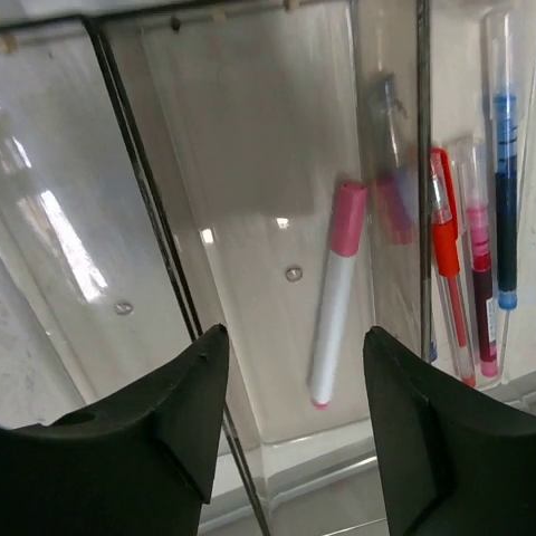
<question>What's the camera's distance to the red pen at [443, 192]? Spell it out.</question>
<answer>Twenty centimetres</answer>
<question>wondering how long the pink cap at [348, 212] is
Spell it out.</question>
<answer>Three centimetres</answer>
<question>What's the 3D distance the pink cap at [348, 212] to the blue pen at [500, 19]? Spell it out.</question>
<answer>Ten centimetres</answer>
